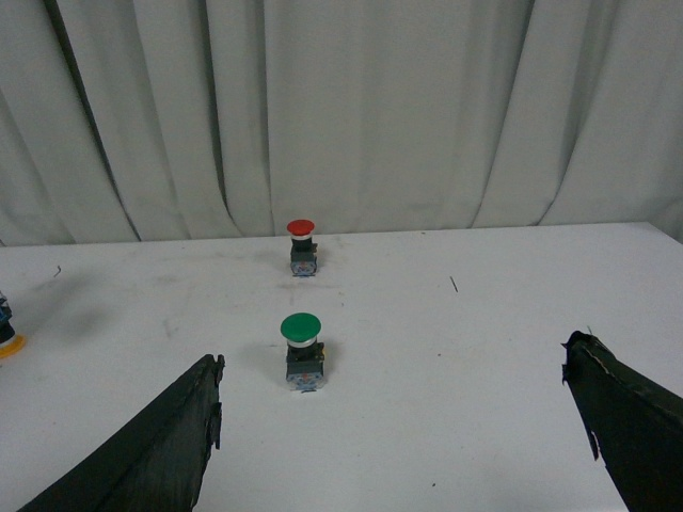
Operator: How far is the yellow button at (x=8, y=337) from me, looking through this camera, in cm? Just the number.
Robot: 48.6
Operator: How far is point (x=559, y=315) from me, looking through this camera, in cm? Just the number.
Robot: 52.3
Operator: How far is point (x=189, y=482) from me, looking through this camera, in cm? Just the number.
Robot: 8.4
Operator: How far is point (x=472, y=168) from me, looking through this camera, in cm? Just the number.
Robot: 64.7
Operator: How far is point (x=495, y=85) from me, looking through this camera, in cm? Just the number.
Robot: 58.2
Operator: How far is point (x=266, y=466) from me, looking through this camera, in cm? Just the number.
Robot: 36.1
